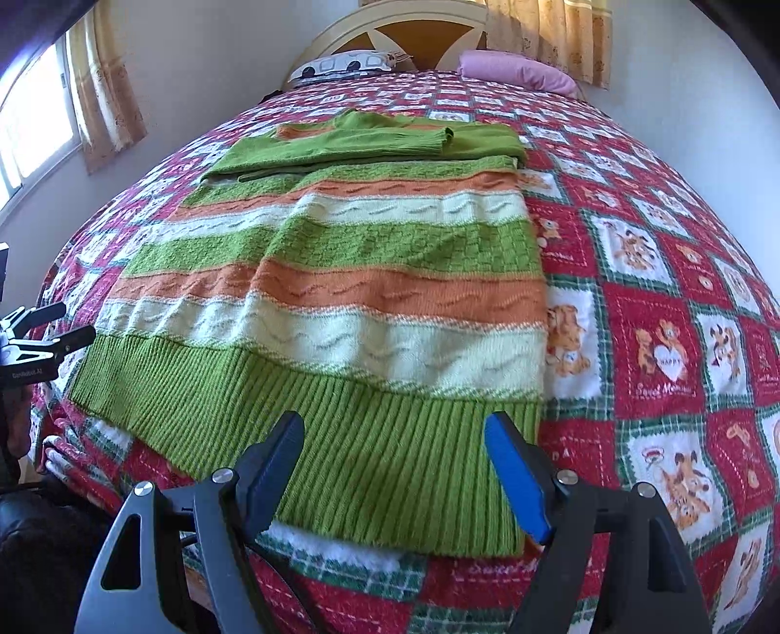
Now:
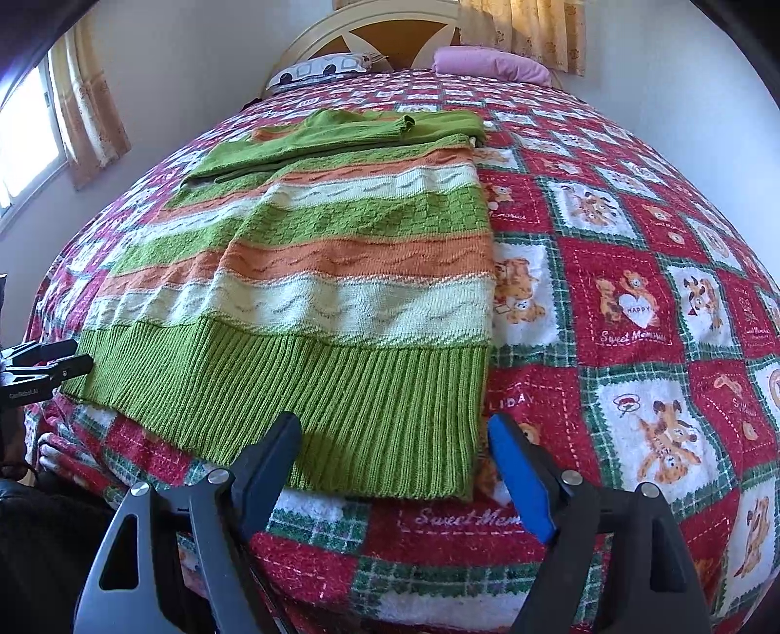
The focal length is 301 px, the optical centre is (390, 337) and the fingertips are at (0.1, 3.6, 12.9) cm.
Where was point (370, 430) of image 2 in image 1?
[427, 486]
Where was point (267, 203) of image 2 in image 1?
[303, 215]
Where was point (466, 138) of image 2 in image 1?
[511, 160]
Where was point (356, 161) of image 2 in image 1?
[396, 175]
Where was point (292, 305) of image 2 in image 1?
[339, 343]
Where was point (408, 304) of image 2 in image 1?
[462, 351]
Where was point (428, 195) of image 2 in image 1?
[479, 227]
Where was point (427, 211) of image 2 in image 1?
[479, 246]
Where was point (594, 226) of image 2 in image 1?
[635, 270]
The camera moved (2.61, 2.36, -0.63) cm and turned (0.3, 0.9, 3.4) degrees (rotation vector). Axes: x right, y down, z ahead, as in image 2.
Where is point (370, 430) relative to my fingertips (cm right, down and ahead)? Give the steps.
Match in image 1: (427, 486)
Lens distortion: too large to triangulate
Estimated depth ≈ 11.9 cm
Right of the camera = (x − centre x) × depth ÷ focal length = (370 − 390) × 11.9 ÷ 301 = -0.8 cm
Down from the camera = (y − centre y) × depth ÷ focal length = (430 − 337) × 11.9 ÷ 301 = 3.7 cm
From the fingertips = (right, down, depth) − fingertips = (-0.8, 3.7, 11.9) − (0.1, 3.6, 12.9) = (-0.9, 0.1, -1.0) cm
If I closed now, would that point be between the fingertips? yes
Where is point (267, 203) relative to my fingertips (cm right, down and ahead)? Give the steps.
Match in image 1: (303, 215)
Lens distortion: too large to triangulate
Estimated depth ≈ 22.2 cm
Right of the camera ≈ -10.4 cm
Down from the camera ≈ -11.4 cm
From the fingertips = (right, down, depth) − fingertips = (-10.4, -11.4, 22.2) − (0.1, 3.6, 12.9) = (-10.5, -15.0, 9.3) cm
If I closed now, would that point be between the fingertips? no
